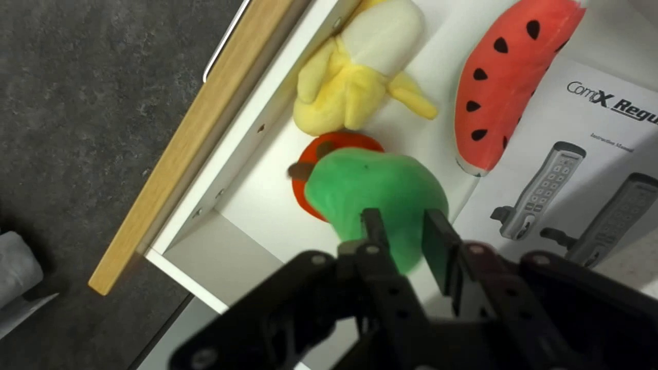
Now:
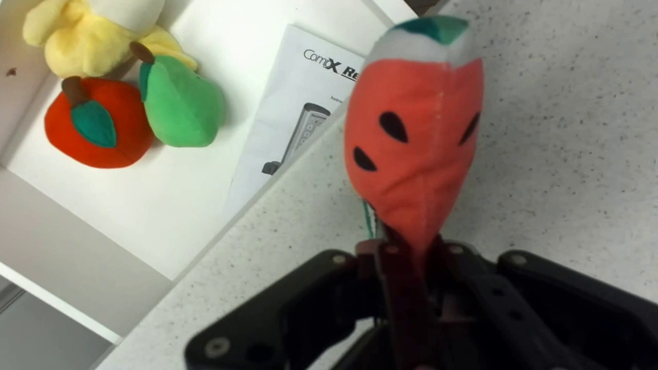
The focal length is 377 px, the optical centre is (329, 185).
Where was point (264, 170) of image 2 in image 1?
[493, 216]
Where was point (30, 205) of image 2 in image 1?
[243, 248]
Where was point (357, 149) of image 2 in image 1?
out of view
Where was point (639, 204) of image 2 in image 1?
out of view
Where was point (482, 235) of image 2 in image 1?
out of view
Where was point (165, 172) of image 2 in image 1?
hidden
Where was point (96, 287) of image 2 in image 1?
hidden
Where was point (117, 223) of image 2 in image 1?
hidden
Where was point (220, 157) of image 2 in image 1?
hidden
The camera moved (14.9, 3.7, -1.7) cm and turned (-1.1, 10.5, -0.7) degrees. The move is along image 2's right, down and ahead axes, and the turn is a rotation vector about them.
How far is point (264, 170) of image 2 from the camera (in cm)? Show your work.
Match in image 1: (493, 216)
Lens distortion: small
Corrected for the turn = (493, 216) rotated by (1.1, -10.5, 0.7) degrees = (416, 209)
Disparity in x = 416 - 264 = 152 px
Pixels from centre = 416 - 329 = 87 px
Depth = (focal length · move right - pixels from centre · move ahead) / disparity = (377 · 14.9 - 87 · (-1.7)) / 152 = (5617.3 - (-147.9)) / 152 = 5765.2 / 152 = 37.9 cm
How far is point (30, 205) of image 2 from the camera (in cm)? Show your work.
Match in image 1: (243, 248)
Lens distortion: small
Corrected for the turn = (243, 248) rotated by (1.1, -10.5, 0.7) degrees = (166, 243)
Disparity in x = 166 - 30 = 136 px
Pixels from centre = 166 - 329 = -163 px
Depth = (focal length · move right - pixels from centre · move ahead) / disparity = (377 · 14.9 - (-163) · (-1.7)) / 136 = (5617.3 - 277.1) / 136 = 5340.2 / 136 = 39.3 cm
